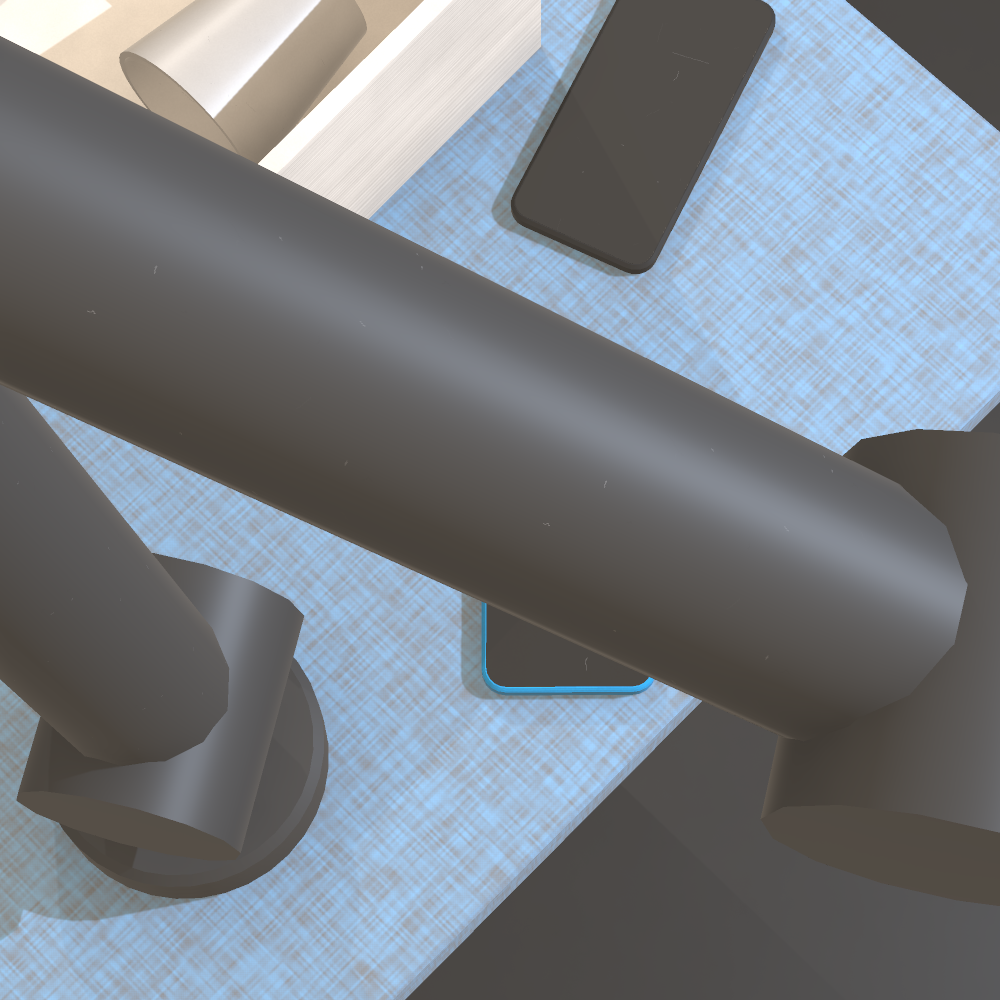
The estimated depth of the cup at x=242, y=66 from the camera is one hundred twenty-one centimetres.
In this photo, of the phone at x=640, y=125 and the point at x=38, y=262, the one closer to the camera is the point at x=38, y=262.
The actual distance between the cup at x=242, y=66 and the phone at x=640, y=125 is close to eighteen centimetres.
The point at x=456, y=387 is at a depth of sixty-three centimetres.
The vector from the point at x=383, y=727 to the point at x=515, y=735 has a length of six centimetres.
The point at x=515, y=735 lies at roughly one hundred twenty centimetres from the camera.
